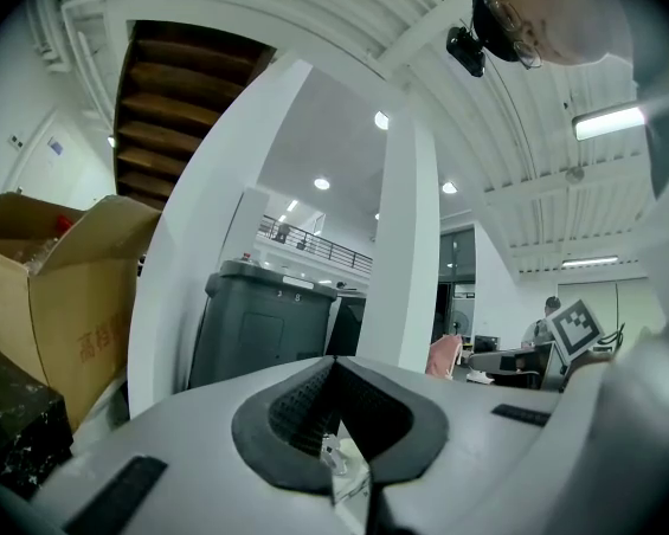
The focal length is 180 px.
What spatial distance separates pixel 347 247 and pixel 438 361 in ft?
19.22

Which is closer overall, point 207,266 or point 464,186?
point 207,266

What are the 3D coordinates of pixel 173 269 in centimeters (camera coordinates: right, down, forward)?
(-49.8, 0.5, 44.2)

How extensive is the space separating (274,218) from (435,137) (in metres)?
5.58

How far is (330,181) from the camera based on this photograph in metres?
5.19

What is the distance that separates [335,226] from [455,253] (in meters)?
4.45

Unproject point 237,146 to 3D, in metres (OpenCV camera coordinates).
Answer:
(-0.438, -0.552, 0.658)

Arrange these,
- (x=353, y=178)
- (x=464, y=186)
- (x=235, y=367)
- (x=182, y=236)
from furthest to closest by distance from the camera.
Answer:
1. (x=353, y=178)
2. (x=464, y=186)
3. (x=235, y=367)
4. (x=182, y=236)

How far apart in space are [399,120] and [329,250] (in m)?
5.69

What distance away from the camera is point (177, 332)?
0.59 meters

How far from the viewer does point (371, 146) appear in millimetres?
4044

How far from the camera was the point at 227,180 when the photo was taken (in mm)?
786

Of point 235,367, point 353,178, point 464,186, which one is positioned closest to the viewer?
point 235,367

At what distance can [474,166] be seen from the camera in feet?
4.79

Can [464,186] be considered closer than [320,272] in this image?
Yes

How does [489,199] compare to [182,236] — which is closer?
[182,236]

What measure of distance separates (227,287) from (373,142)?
4.87 metres

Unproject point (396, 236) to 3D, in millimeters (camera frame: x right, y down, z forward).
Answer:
(277, -141, 773)

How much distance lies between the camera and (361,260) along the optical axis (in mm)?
7300

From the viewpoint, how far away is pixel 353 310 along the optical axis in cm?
102.7

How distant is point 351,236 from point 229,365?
6.63 metres

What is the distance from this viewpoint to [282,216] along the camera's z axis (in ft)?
19.50

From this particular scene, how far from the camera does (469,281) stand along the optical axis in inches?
195.38
